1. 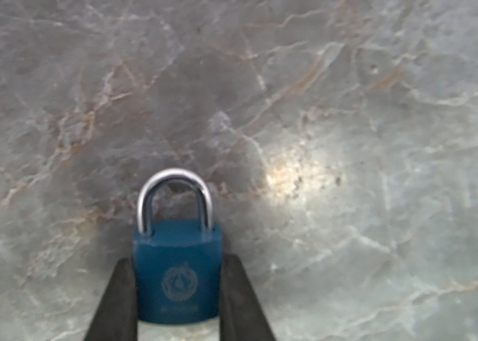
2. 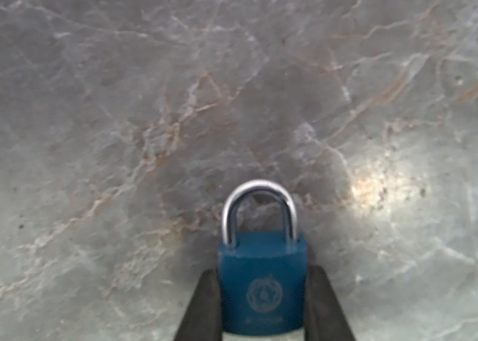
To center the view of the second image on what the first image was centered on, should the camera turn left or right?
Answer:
Right
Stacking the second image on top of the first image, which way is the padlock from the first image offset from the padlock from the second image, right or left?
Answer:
Left
